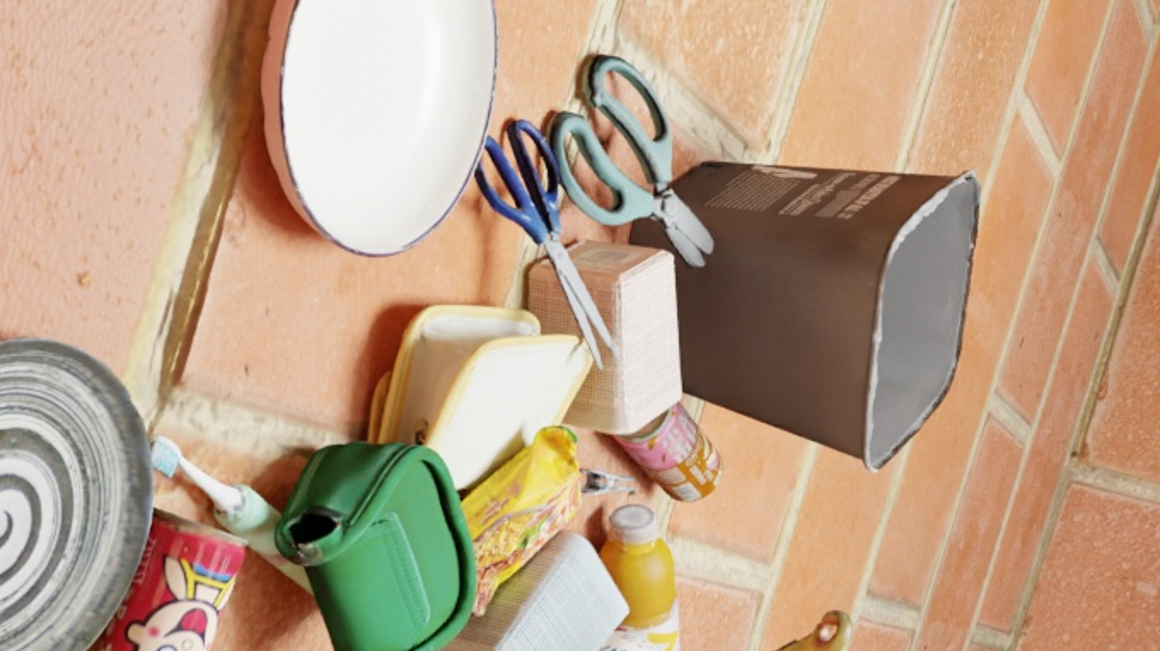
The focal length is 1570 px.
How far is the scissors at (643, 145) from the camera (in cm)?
110.0
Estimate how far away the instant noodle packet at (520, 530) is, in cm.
104.0
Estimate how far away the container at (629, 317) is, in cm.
110.3
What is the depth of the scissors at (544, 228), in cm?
100.1
